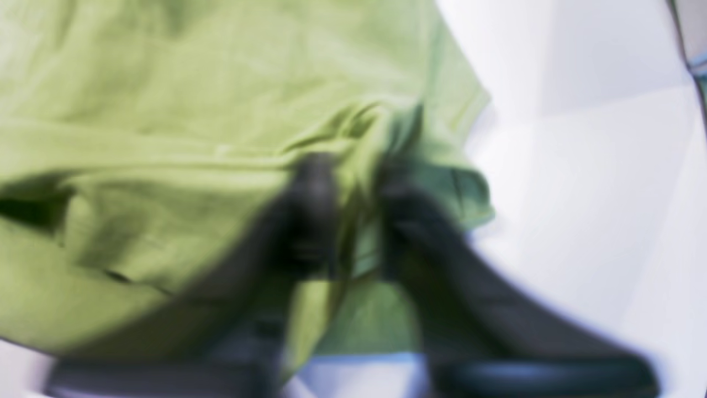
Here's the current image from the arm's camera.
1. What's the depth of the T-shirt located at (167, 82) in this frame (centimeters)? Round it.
15 centimeters.
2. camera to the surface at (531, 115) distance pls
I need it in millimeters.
202 millimeters.
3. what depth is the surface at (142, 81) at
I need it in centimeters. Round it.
15 centimeters.
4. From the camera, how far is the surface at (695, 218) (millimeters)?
205 millimeters.
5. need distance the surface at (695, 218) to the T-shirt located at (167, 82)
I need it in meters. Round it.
0.34 meters.
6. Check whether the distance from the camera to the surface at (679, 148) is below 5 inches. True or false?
False.
